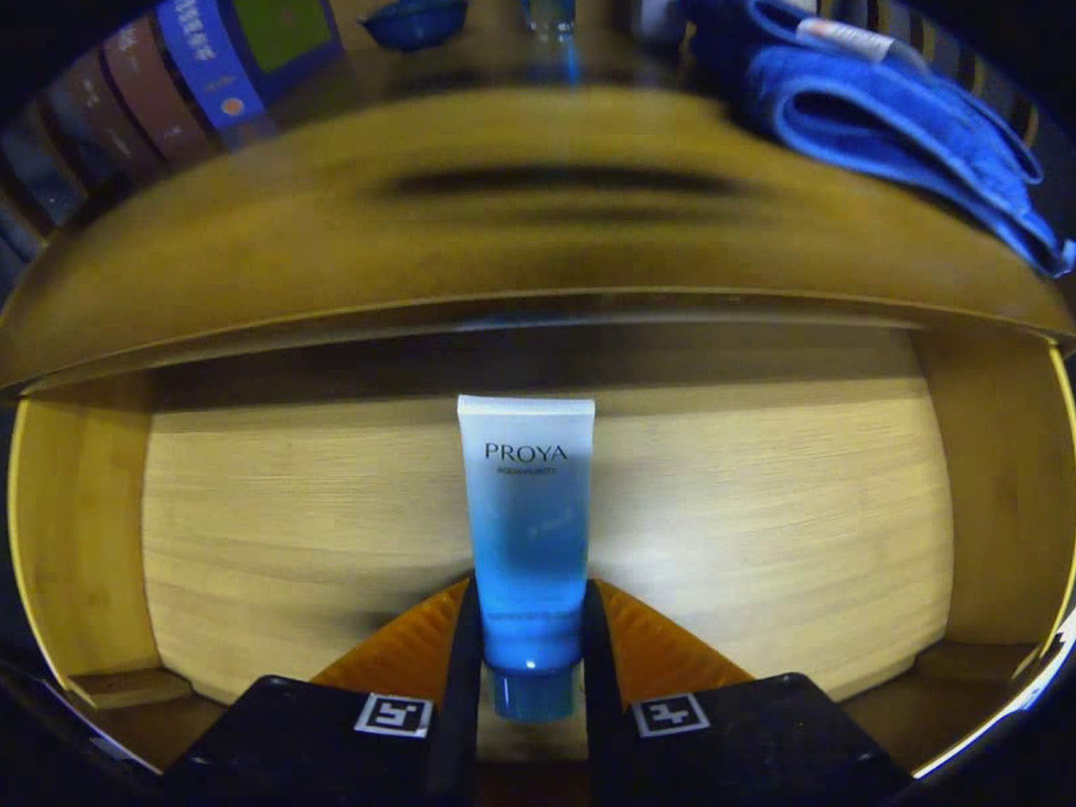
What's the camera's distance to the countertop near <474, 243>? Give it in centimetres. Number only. 8.2
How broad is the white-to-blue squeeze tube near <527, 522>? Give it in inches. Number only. 1.3
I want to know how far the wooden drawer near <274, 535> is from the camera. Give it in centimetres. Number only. 17.9
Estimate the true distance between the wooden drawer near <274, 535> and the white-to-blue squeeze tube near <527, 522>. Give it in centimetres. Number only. 14.5
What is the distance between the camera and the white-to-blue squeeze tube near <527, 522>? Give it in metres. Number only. 0.116
